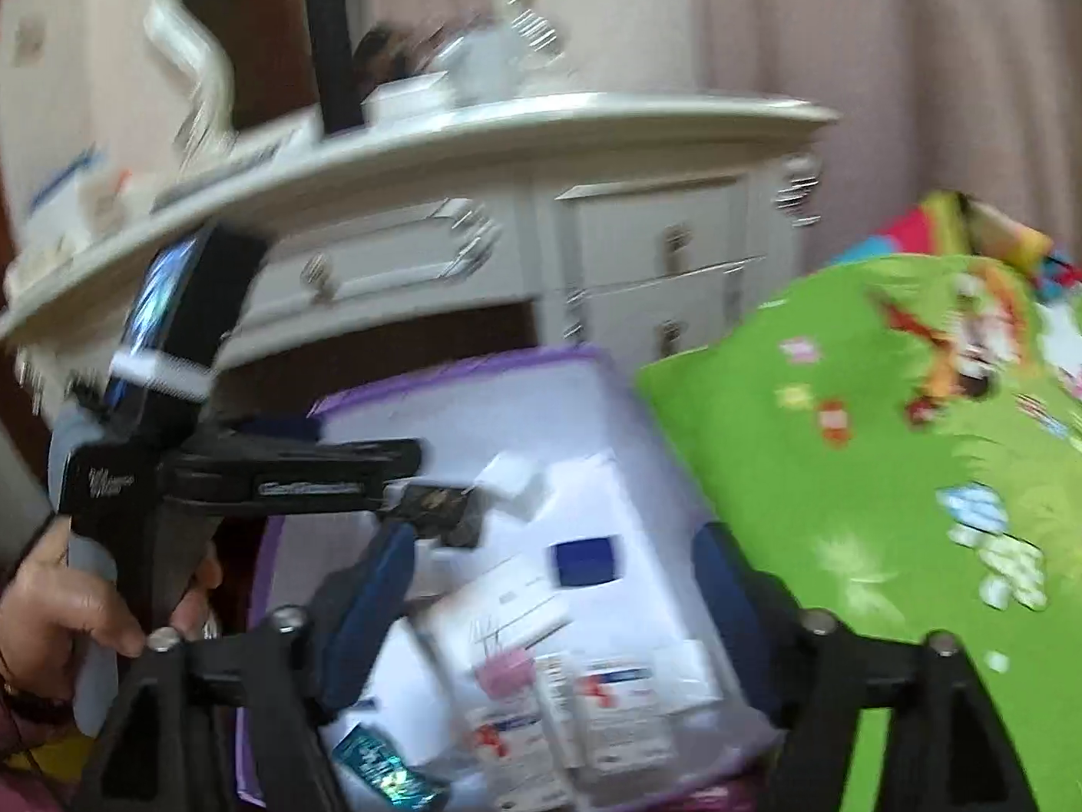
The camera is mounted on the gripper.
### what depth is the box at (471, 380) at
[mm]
approximately 376 mm

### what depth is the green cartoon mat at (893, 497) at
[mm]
approximately 203 mm

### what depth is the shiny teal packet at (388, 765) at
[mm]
approximately 181 mm

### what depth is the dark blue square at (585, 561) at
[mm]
approximately 306 mm

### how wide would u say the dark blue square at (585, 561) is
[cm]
approximately 4.4 cm

